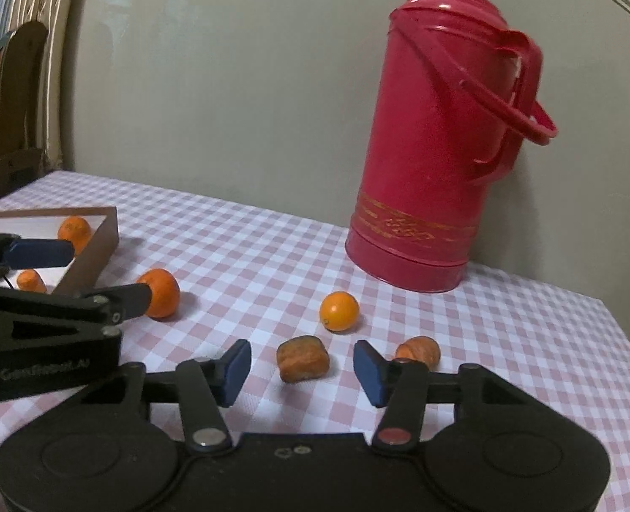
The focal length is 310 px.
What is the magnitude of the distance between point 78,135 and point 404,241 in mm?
735

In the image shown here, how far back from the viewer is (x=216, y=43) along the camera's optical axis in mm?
403

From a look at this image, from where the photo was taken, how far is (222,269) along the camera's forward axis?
305mm

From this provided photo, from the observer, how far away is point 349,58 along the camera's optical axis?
373mm

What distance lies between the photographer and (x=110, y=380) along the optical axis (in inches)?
2.91

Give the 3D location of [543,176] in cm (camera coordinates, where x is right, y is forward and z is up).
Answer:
(33.3, 36.0, 11.9)

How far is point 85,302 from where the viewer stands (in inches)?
3.77

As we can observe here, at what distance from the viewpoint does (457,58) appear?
219 millimetres

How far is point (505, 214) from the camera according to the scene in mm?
401

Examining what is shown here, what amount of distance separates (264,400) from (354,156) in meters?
0.353

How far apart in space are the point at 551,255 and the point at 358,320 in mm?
369

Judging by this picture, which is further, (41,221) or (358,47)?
(358,47)

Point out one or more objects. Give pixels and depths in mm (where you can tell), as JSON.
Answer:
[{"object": "small smooth orange fruit", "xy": [339, 310], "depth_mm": 240}, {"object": "wooden chair", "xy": [6, 112]}]

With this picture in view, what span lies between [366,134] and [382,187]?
14.2cm

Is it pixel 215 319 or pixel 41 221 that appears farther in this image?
pixel 41 221

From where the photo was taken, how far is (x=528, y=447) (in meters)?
0.044

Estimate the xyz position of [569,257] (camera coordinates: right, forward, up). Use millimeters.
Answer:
(416, 389, 4)

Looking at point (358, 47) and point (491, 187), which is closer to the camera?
point (358, 47)
